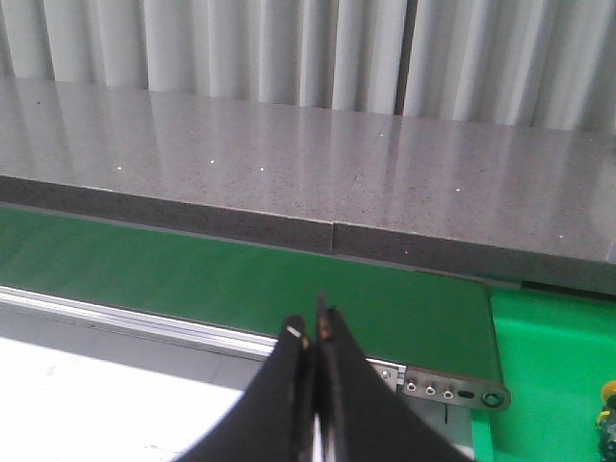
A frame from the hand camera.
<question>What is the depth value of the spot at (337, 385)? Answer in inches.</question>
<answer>Estimated at 3.2 in.</answer>
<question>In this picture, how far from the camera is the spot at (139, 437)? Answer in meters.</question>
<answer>About 0.404 m from the camera.</answer>
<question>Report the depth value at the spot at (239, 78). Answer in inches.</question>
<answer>The spot at (239, 78) sits about 48.9 in away.</answer>
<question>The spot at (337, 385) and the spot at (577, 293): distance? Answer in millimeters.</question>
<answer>Best guess: 558 mm.</answer>
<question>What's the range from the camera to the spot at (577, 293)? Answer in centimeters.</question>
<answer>54.5 cm from the camera.</answer>
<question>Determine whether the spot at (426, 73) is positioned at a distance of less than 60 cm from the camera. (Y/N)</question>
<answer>N</answer>
